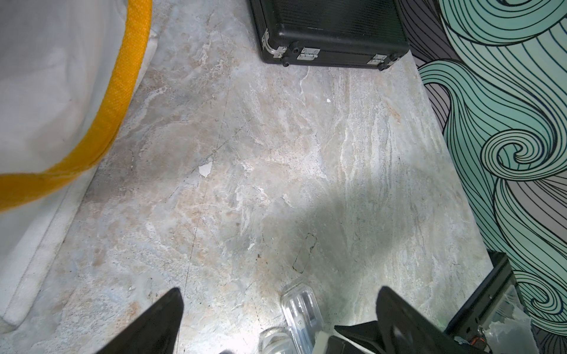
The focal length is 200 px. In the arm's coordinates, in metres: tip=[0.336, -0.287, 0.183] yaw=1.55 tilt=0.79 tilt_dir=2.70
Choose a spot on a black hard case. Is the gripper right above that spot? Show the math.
Black hard case: at (353, 30)
Going straight down, the gripper lands at: (227, 254)
Gap right in the image ≈ 0.175 m
Gap up in the image ≈ 0.332 m
Image right, in the arm's axes = (cos(yaw), sin(yaw)) = (cos(1.55), sin(1.55)) = (0.021, 1.000)
Image up, in the arm's axes = (-sin(yaw), cos(yaw)) = (-1.000, 0.021)
Move = gap right × image right + gap up × image up = 0.175 × (0.021, 1.000) + 0.332 × (-1.000, 0.021) = (-0.328, 0.182) m
Goal = tip + move = (0.336, -0.287) + (-0.328, 0.182) = (0.008, -0.105) m
Distance to move = √((-0.328)² + 0.182²) = 0.375 m
Lined up (within 0.02 m)? 0.375 ≥ 0.02, so no
